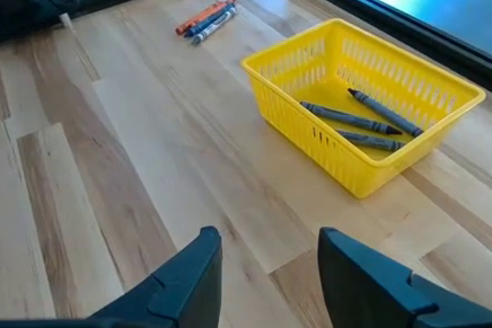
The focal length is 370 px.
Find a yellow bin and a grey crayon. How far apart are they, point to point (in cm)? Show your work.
Yellow bin: at (332, 60), depth: about 35.3 cm
Grey crayon: at (397, 120), depth: about 31.2 cm
Offset in the image plane: about 7.9 cm
Depth offset = 35.3 - 31.2 = 4.1 cm
Straight-line distance = sqrt(offset in the image plane^2 + depth offset^2) = sqrt(7.9^2 + 4.1^2) = 8.9 cm
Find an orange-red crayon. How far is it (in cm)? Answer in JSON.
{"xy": [219, 5], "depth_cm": 48.3}
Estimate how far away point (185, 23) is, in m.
0.46
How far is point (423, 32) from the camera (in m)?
0.38
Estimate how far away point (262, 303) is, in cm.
23.2
